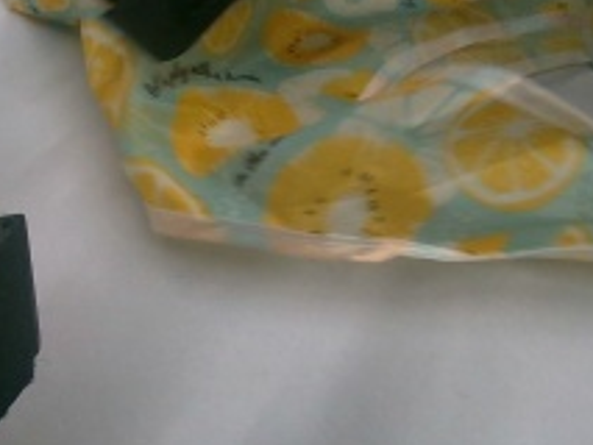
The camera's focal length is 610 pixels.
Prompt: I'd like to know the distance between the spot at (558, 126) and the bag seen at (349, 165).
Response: 3.4 inches

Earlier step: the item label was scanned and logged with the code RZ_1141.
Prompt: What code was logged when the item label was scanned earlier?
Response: The code logged from the label was RZ_1141.

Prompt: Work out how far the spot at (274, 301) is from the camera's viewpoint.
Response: 7.5 inches

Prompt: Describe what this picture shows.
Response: A shiny teal package printed with yellow fruit slices lies on a pale surface, with dark gripper parts at the edges of the view.

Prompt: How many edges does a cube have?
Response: A cube has twelve edges.

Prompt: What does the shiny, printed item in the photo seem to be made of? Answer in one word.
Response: Plastic

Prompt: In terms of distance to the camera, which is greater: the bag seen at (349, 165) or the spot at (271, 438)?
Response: the bag seen at (349, 165)

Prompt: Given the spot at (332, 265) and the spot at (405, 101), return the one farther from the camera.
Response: the spot at (405, 101)

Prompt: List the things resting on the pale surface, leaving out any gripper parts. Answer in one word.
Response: Package

